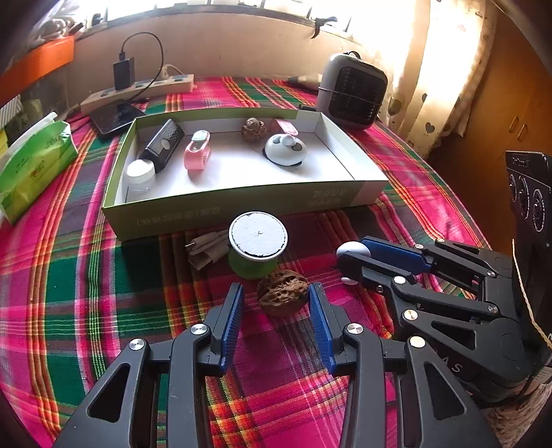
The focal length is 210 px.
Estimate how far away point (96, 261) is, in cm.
11.4
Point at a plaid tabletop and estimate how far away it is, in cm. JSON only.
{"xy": [104, 276], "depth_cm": 11.1}
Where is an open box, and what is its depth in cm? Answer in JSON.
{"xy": [242, 203], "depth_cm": 14.4}
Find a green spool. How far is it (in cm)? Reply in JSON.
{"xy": [257, 246], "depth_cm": 11.6}
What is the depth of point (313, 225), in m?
0.18
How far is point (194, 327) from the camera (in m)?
0.08
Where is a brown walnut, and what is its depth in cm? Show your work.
Location: (283, 292)
Opposite edges: (278, 316), (285, 269)
Size in pixels = sqrt((285 - 278)^2 + (316 - 269)^2) = 48 px
Physical size: about 2.8 cm
Depth = focal length * physical size / size in pixels = 210 * 2.8 / 48 = 12.2 cm
